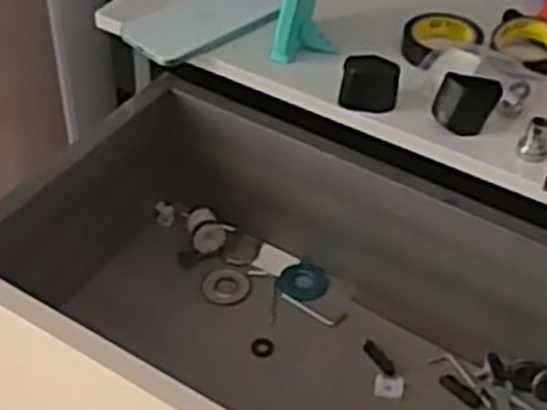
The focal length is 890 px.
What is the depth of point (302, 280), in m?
0.831
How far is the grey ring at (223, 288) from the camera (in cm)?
83.0
